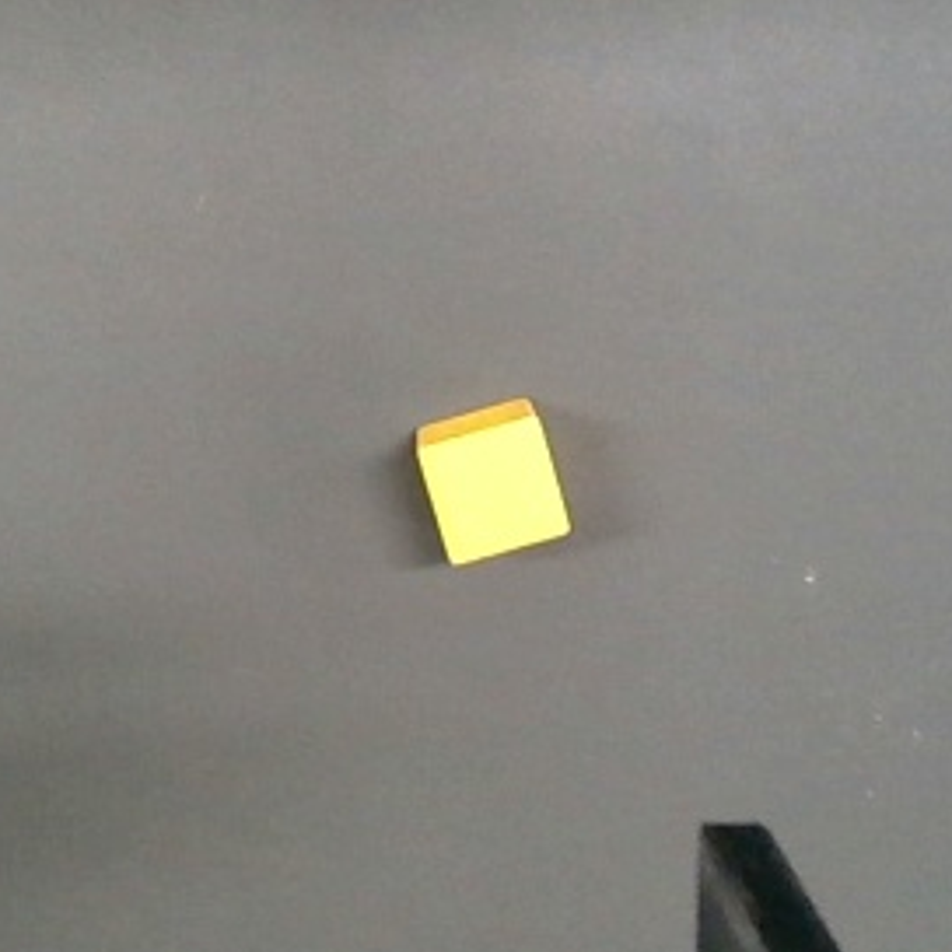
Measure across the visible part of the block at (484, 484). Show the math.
True size ≈ 5.3 cm
Opposite edges: (428, 500), (556, 464)
Apparent size = √((556 - 428)² + (500 - 464)²) = 133 px
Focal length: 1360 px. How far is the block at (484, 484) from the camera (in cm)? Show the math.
Depth = focal length × true size / apparent size = 1360 × 5.3 / 133 = 54.2 cm
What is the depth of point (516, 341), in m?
0.583
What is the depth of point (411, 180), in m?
0.575
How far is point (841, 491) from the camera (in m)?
0.589
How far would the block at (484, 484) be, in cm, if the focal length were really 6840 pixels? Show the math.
Depth = focal length × true size / apparent size = 6840 × 5.3 / 133 = 272.6 cm
